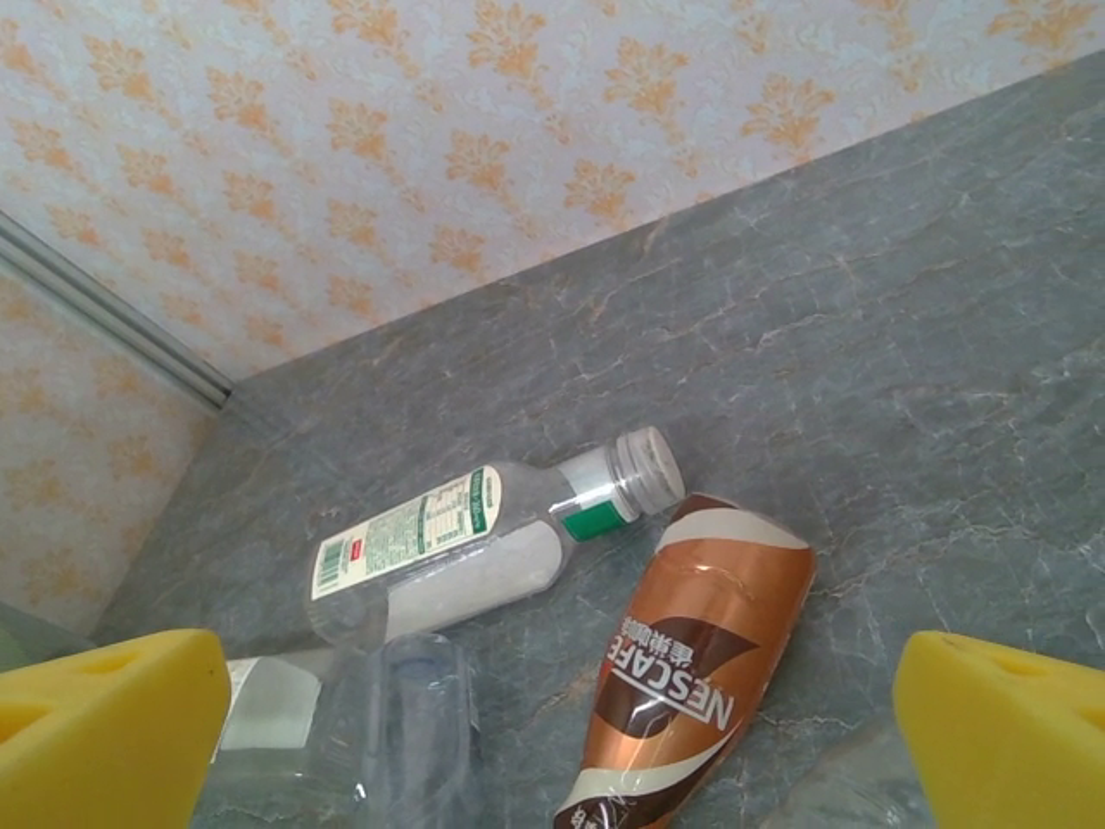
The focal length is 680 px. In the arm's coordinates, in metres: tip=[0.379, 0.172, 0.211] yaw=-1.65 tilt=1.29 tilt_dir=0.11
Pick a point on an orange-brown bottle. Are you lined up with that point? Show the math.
Orange-brown bottle: pixel (700, 639)
Spot straight below the gripper: below the image
Gap right in the image ≈ -0.031 m
Gap up in the image ≈ 0.068 m
Image right, in the arm's axes = (cos(yaw), sin(yaw)) = (cos(-1.65), sin(-1.65)) = (-0.079, -0.997)
Image up, in the arm's axes = (-sin(yaw), cos(yaw)) = (0.997, -0.079)
Move = gap right * image right + gap up * image up = -0.031 * (-0.079, -0.997) + 0.068 * (0.997, -0.079) = (0.070, 0.026) m
Target = tip + move = (0.379, 0.172) + (0.070, 0.026) = (0.449, 0.198) m
Distance to move = sqrt(0.070^2 + 0.026^2) = 0.075 m
Lined up (within 0.02 m)? 0.075 >= 0.02, so no
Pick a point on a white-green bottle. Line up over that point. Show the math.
White-green bottle: pixel (489, 536)
Spot straight below the gripper: below the image
Gap right in the image ≈ -0.125 m
Gap up in the image ≈ 0.142 m
Image right, in the arm's axes = (cos(yaw), sin(yaw)) = (cos(-1.65), sin(-1.65)) = (-0.079, -0.997)
Image up, in the arm's axes = (-sin(yaw), cos(yaw)) = (0.997, -0.079)
Move = gap right * image right + gap up * image up = -0.125 * (-0.079, -0.997) + 0.142 * (0.997, -0.079) = (0.151, 0.113) m
Target = tip + move = (0.379, 0.172) + (0.151, 0.113) = (0.530, 0.285) m
Distance to move = sqrt(0.151^2 + 0.113^2) = 0.189 m
Lined up before moving (within 0.02 m)? 0.189 >= 0.02, so no
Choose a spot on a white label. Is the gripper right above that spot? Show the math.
White label: pixel (454, 513)
Spot straight below the gripper: below the image
Gap right in the image ≈ -0.141 m
Gap up in the image ≈ 0.157 m
Image right, in the arm's axes = (cos(yaw), sin(yaw)) = (cos(-1.65), sin(-1.65)) = (-0.079, -0.997)
Image up, in the arm's axes = (-sin(yaw), cos(yaw)) = (0.997, -0.079)
Move = gap right * image right + gap up * image up = -0.141 * (-0.079, -0.997) + 0.157 * (0.997, -0.079) = (0.168, 0.128) m
Target = tip + move = (0.379, 0.172) + (0.168, 0.128) = (0.547, 0.300) m
Distance to move = sqrt(0.168^2 + 0.128^2) = 0.211 m
Lined up (within 0.02 m)? 0.211 >= 0.02, so no
